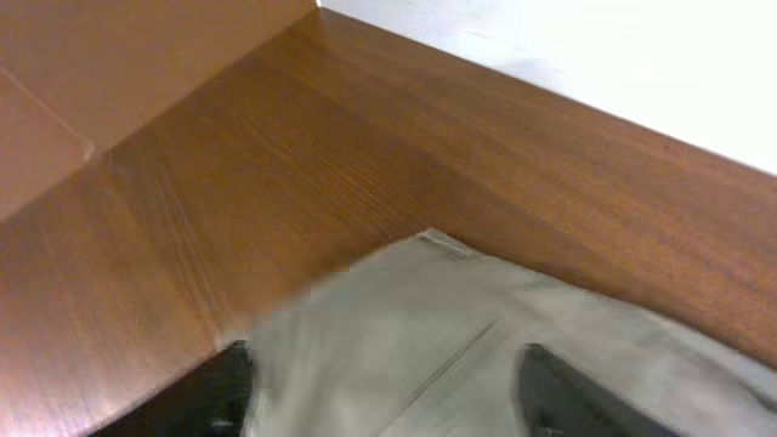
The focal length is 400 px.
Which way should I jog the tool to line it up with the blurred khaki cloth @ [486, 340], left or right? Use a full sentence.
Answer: Relative to my fingers, the blurred khaki cloth @ [486, 340] is on my right.
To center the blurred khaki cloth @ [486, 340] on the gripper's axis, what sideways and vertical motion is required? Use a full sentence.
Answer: To line the gripper up with the blurred khaki cloth @ [486, 340] in its own frame, it should move 77 mm to the right and 140 mm down.
